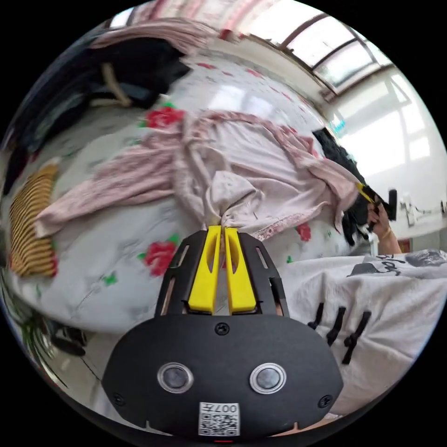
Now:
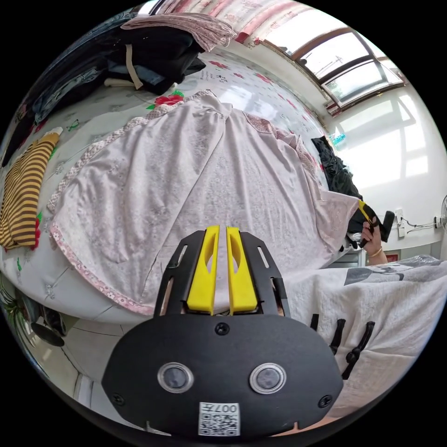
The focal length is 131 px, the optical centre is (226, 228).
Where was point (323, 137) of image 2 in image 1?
[324, 128]
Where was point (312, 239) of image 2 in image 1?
[319, 236]
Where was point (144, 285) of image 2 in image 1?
hidden
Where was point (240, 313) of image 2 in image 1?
on the gripper
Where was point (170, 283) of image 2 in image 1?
on the gripper
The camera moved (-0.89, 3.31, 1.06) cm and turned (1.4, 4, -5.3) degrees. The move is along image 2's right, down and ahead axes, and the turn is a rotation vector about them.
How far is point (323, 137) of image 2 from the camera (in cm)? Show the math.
In image 1: (324, 128)
Lens distortion: too large to triangulate
Estimated depth ≈ 86.1 cm
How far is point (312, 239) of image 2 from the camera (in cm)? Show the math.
In image 1: (319, 236)
Lens distortion: too large to triangulate
Estimated depth ≈ 46.4 cm
